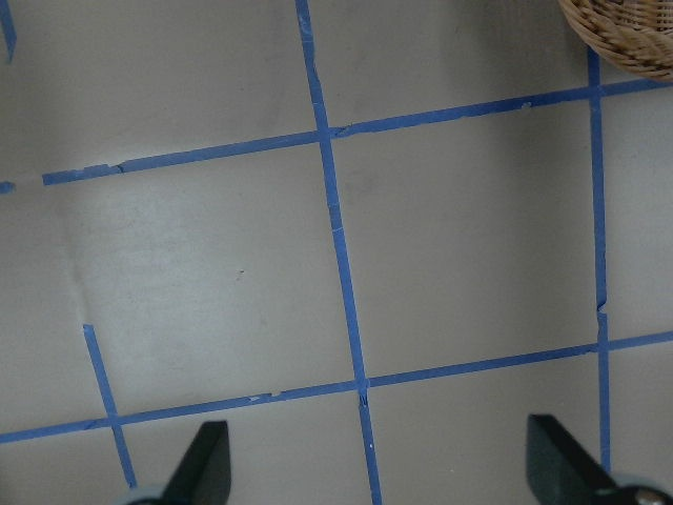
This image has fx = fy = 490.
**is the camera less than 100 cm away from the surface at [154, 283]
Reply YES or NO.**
YES

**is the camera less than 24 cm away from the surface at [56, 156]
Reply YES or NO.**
NO

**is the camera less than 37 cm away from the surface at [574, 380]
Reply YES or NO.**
NO

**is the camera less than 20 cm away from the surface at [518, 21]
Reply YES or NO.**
NO

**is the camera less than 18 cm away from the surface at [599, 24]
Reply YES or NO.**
NO

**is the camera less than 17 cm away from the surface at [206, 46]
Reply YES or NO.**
NO

